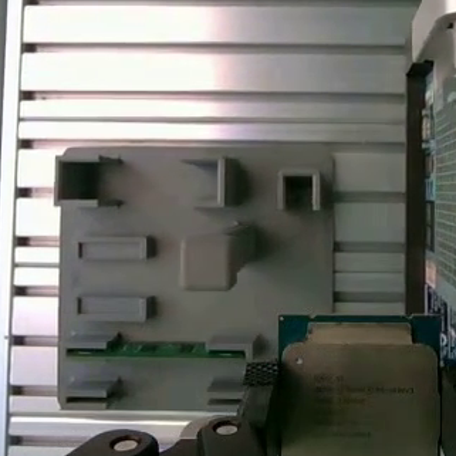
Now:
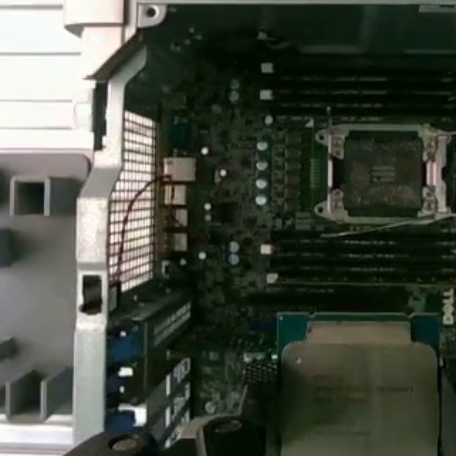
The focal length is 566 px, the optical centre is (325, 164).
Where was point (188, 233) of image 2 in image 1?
hidden
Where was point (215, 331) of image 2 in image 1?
out of view
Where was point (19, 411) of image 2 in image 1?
hidden
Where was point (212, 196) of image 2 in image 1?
out of view
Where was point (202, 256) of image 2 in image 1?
out of view
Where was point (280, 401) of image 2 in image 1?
on the gripper
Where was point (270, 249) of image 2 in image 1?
out of view
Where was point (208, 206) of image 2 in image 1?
out of view
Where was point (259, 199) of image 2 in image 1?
out of view
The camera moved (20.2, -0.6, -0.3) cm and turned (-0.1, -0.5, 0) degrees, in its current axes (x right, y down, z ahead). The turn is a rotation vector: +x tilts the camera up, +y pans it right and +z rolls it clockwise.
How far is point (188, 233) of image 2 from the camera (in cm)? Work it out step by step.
Same point in image 1: hidden, so can't triangulate
Depth by eye ≈ 42.4 cm
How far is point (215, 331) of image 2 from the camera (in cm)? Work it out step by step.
Same point in image 1: out of view, so can't triangulate
Depth by eye ≈ 42.8 cm
